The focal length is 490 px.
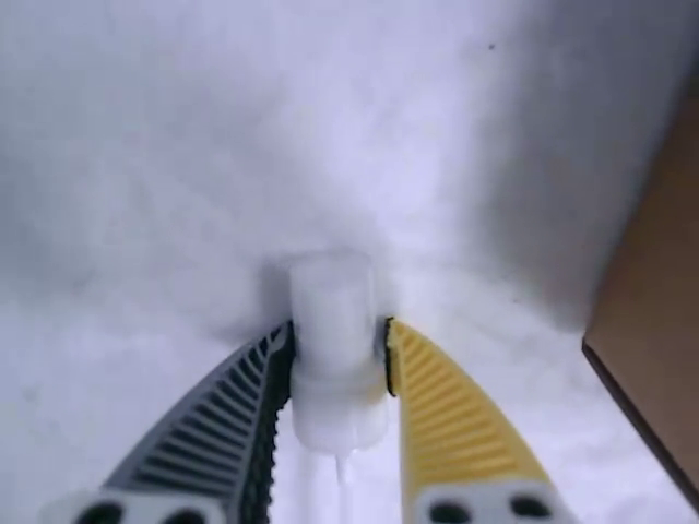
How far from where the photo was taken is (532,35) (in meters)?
0.100

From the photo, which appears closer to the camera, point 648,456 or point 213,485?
point 213,485

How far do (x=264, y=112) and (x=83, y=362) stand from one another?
0.078 meters

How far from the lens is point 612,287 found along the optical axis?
120 millimetres

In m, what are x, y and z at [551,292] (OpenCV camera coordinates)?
(0.050, 0.007, 0.123)

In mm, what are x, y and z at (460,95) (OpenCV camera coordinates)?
(23, -35, 104)

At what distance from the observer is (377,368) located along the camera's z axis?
0.117 metres

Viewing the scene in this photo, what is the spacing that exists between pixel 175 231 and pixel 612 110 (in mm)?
100

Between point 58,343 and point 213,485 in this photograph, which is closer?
point 213,485

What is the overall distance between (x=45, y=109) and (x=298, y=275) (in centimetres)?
6.2

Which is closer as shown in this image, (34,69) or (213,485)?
(213,485)

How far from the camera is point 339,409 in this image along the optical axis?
0.367 ft

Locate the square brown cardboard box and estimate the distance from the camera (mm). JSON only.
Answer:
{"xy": [655, 329], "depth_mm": 105}

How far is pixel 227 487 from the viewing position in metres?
0.076

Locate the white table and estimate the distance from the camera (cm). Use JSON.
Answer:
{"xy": [165, 131], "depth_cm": 10.4}

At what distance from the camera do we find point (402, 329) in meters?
0.115

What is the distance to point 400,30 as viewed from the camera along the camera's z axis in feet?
0.322

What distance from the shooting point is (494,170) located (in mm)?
110
